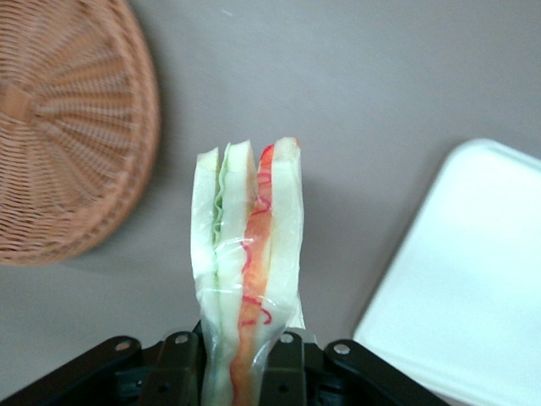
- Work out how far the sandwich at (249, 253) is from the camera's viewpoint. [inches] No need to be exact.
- Close to 5 in.
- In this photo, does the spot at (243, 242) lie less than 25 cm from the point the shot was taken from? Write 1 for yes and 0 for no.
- 1
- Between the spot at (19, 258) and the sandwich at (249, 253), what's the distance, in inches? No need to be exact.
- About 11 in, straight-line.
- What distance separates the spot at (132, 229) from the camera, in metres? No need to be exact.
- It's about 0.35 m away.
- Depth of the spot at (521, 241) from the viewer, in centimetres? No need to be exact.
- Somewhere near 33 cm.
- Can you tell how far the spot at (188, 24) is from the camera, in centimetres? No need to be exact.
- Approximately 29 cm.
